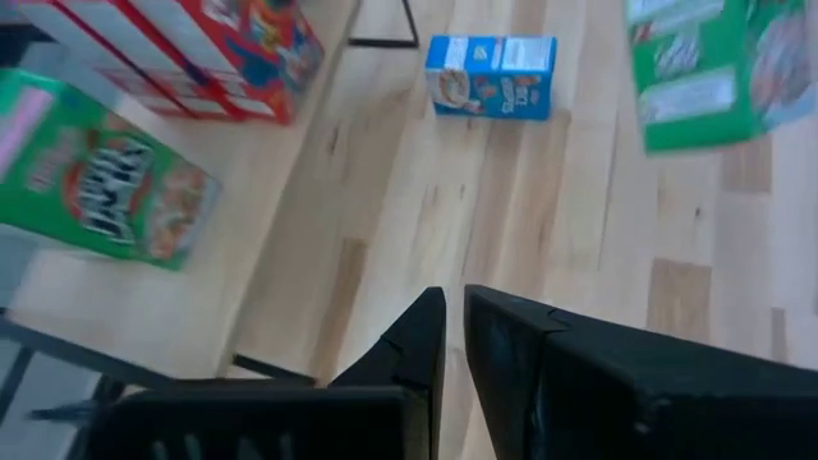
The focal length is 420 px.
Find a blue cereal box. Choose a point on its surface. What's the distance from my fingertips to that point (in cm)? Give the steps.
Where the fingertips would meet: pixel (451, 306), depth ≈ 11.0 cm
Blue cereal box: pixel (490, 72), depth ≈ 38.4 cm
Forward = object depth − fingertip depth = 38.4 − 11.0 = 27.4 cm
Right of the fingertips ≈ 6.2 cm
Down from the fingertips ≈ -17.0 cm
Total distance = √(forward² + right² + down²) = √(27.4² + 6.2² + (-17.0)²) = 32.8 cm
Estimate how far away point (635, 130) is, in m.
0.411
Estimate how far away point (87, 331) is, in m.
0.292
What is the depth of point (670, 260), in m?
0.366
